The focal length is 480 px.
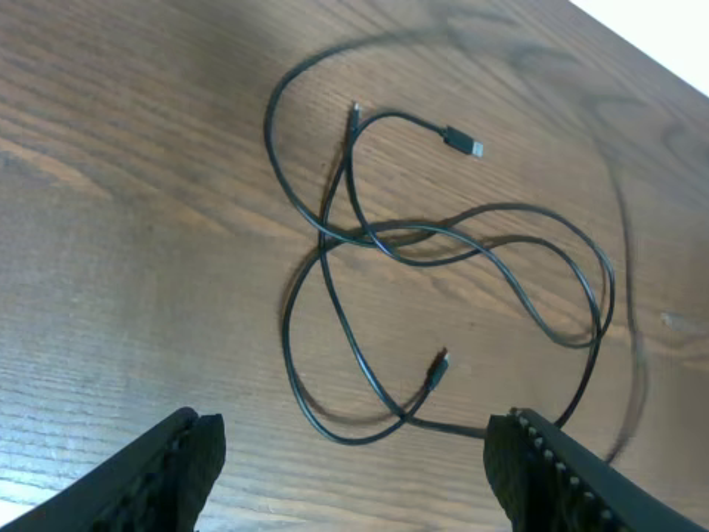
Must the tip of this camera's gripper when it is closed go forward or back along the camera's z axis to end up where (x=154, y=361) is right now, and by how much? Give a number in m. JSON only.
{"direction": "forward", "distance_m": 0.203}

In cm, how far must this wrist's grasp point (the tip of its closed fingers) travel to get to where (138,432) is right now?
24.4

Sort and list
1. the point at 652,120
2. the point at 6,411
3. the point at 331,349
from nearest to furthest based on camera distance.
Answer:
1. the point at 6,411
2. the point at 331,349
3. the point at 652,120

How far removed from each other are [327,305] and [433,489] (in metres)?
0.171

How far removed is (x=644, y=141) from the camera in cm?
54.5

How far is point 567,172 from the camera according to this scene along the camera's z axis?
482 millimetres

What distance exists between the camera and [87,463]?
277 millimetres

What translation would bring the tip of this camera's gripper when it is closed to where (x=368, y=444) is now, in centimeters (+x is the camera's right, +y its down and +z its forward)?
(1.1, 9.8, 26.0)

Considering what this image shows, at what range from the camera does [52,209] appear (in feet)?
0.925

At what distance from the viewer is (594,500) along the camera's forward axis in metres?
0.063

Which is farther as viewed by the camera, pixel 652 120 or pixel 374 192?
pixel 652 120

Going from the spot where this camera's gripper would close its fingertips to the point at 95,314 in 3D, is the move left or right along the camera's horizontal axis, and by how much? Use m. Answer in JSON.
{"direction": "left", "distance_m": 0.155}

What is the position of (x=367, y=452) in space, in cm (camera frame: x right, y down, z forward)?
(0.9, 13.9, 35.5)

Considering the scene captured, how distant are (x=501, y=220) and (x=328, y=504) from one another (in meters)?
0.277

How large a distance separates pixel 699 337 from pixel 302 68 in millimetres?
537

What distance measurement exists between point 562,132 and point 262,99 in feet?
1.018

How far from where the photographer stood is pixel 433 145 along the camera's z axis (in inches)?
16.15

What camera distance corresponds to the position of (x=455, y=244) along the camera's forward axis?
1.345 ft

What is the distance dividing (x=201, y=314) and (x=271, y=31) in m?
0.212

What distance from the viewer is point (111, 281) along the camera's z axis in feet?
0.959

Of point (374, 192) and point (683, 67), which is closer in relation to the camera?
point (374, 192)

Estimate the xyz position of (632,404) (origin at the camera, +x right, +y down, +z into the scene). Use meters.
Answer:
(0.288, 0.143, 0.491)

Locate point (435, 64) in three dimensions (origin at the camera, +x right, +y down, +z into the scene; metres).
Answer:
(0.071, -0.177, 0.420)

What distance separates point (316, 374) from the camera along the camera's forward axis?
344 mm

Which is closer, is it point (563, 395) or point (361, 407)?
point (361, 407)

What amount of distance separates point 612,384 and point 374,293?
0.936 ft

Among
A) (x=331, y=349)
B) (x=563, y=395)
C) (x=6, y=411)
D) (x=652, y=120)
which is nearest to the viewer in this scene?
(x=6, y=411)
